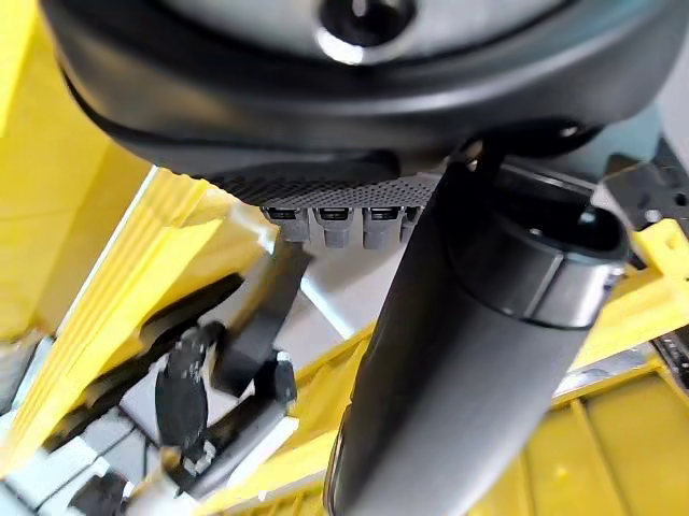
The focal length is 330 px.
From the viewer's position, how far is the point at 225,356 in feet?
0.981

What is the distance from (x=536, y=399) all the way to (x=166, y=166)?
8.7 cm

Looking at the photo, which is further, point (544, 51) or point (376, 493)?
point (376, 493)

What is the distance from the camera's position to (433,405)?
6.8 centimetres

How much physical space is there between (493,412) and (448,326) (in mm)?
22

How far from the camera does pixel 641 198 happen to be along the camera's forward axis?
288 millimetres

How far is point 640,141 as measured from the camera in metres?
0.052

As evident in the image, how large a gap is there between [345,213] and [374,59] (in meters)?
0.079

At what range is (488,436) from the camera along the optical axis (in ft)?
0.228

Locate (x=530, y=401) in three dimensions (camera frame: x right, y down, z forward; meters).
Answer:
(0.034, 0.025, 0.065)

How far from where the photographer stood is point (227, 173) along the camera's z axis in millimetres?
67

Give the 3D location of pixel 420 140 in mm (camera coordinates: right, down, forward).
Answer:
(10, -22, 53)

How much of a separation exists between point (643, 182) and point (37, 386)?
1.028m

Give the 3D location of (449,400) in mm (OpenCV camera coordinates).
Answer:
(18, 26, 66)

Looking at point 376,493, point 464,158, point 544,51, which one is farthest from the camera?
point 376,493

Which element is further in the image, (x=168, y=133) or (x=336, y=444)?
(x=336, y=444)

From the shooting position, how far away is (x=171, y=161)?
0.062 m

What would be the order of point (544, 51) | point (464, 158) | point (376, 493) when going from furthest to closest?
point (376, 493)
point (464, 158)
point (544, 51)

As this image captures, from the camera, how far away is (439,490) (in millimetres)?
79

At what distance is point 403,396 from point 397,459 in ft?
0.061

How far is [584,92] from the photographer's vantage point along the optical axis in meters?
0.044

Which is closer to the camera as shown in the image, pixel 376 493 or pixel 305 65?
pixel 305 65
